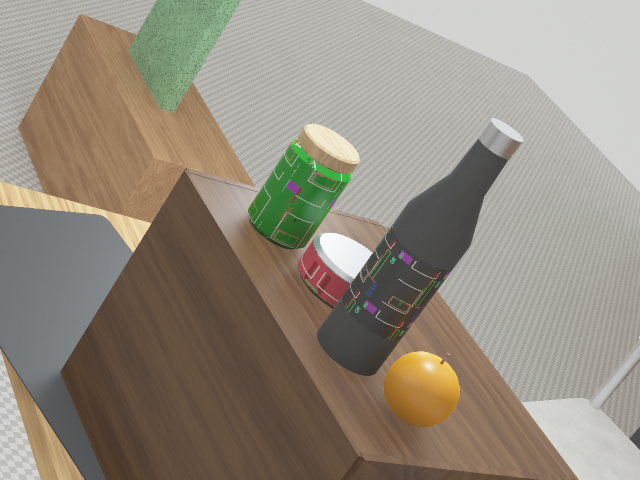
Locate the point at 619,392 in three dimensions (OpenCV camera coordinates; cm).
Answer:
(98.4, 50.1, 427.2)

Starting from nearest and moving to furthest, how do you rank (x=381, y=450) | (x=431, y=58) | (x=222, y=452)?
1. (x=381, y=450)
2. (x=222, y=452)
3. (x=431, y=58)

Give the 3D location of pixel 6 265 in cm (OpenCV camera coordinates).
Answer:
(-33.7, 2.7, 139.7)

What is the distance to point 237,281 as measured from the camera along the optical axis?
1.106 meters

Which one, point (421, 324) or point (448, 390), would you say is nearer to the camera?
point (448, 390)

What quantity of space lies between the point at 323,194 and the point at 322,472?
273mm

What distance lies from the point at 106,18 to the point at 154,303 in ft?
11.186

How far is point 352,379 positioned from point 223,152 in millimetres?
2047

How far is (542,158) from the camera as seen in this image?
618.8 centimetres

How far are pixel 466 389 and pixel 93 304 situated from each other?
475mm

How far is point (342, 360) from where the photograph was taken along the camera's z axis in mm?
1054

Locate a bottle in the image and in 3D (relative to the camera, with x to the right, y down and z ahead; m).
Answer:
(414, 257), at (0.074, 0.014, 1.013)

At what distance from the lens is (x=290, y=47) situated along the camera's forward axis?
5376mm

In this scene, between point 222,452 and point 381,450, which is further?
point 222,452

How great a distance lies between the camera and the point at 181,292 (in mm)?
1164

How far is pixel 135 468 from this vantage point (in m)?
1.165

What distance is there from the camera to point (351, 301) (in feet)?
3.435

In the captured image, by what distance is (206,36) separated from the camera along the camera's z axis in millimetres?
2985
